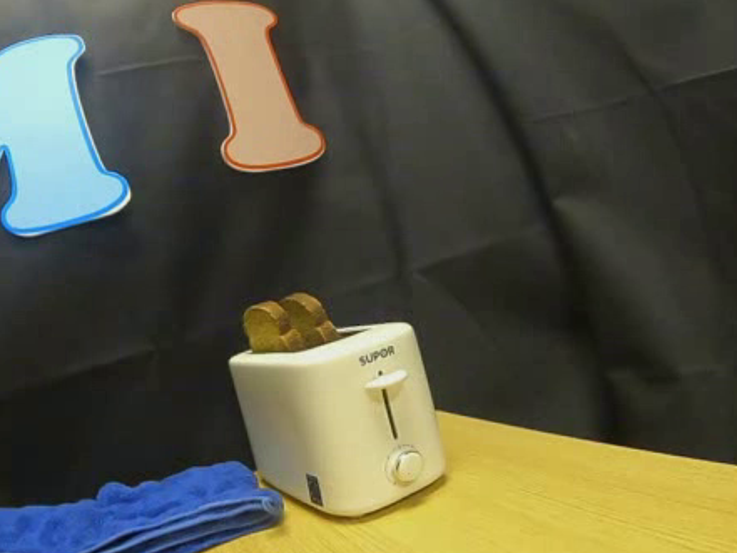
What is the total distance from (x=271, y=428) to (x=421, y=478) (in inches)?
6.49

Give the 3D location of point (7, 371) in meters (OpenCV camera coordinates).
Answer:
(-0.413, 0.122, 0.507)

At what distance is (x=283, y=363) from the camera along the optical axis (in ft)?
1.467

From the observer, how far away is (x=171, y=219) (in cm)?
64.0

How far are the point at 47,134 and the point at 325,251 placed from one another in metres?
0.415

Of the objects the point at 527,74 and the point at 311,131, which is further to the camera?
the point at 311,131

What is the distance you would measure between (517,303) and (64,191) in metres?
0.617

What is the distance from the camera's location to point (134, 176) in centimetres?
62.7

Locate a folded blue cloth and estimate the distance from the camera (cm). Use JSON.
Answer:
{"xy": [107, 527], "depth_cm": 39.2}

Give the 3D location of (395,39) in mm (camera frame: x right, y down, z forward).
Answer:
(76, -435, 808)

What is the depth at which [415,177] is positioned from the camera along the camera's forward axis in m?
0.789

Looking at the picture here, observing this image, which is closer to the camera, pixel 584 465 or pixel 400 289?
pixel 584 465

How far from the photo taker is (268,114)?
0.747m

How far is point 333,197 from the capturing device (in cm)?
76.6

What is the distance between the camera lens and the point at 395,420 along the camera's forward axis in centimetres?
42.6

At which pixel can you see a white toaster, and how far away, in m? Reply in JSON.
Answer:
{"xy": [340, 415], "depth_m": 0.411}

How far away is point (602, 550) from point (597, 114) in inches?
21.93

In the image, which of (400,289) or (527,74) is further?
(400,289)

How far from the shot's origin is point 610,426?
26.06 inches
